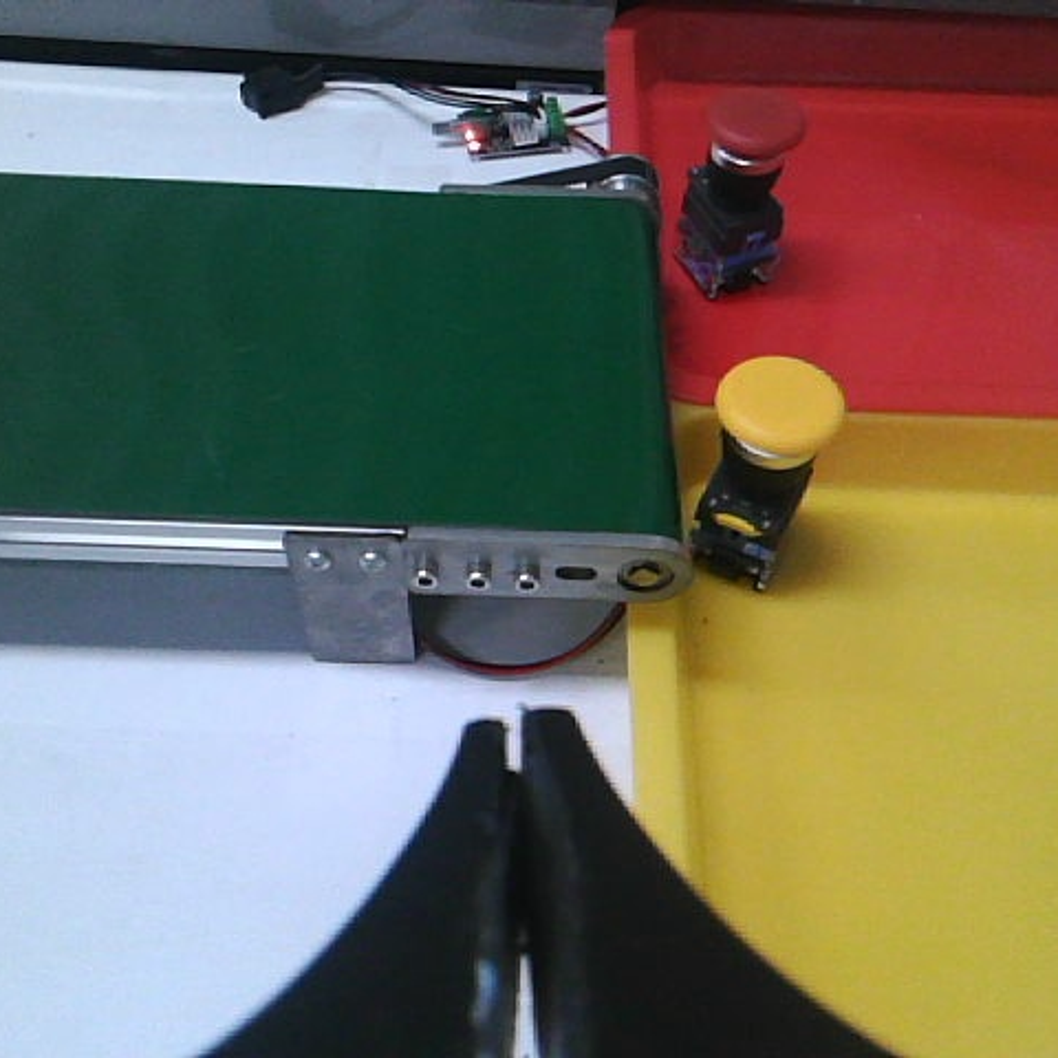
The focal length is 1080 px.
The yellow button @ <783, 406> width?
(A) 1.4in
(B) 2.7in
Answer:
A
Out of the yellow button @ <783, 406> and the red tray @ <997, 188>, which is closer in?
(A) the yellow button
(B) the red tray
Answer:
A
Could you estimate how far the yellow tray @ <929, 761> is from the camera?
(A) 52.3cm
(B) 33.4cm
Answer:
B
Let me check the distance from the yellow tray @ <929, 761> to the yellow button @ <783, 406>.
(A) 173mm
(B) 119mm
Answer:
B
